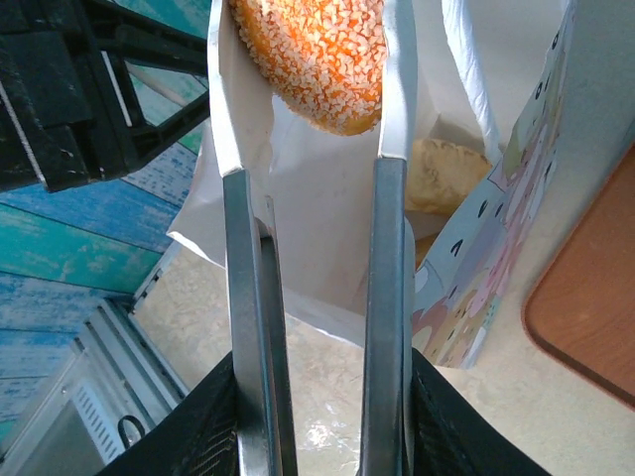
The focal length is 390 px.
Kindly provide the distance between the pale golden roll at column 446, row 174 and the round orange sesame-crusted bun at column 317, row 55. Use cm.
22.1 cm.
What's the depth to the surface at column 565, row 306 in cm?
32.6 cm.
Is the surface at column 45, row 195 out past 60 cm from the camera?
No.
Tell me the distance between the surface at column 592, row 82 and the surface at column 373, row 72. Use cm.
37.5 cm.
